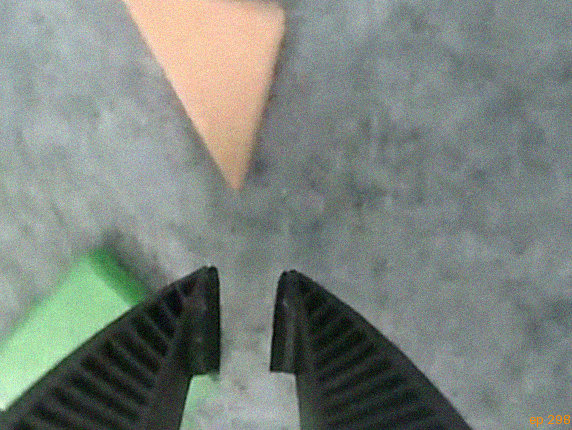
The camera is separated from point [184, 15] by 12.3 centimetres.
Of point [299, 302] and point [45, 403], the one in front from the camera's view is point [45, 403].
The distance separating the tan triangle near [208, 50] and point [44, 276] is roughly 5.8 centimetres.
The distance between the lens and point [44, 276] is 13.6 centimetres.
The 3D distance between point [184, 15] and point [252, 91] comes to 1.9 centimetres.
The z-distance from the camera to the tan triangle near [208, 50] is 12.5 centimetres.
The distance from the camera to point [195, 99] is 12.7 centimetres.
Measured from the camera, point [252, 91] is 12.6 centimetres away.
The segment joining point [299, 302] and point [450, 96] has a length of 5.0 centimetres.
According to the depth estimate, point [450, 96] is 12.9 centimetres from the camera.
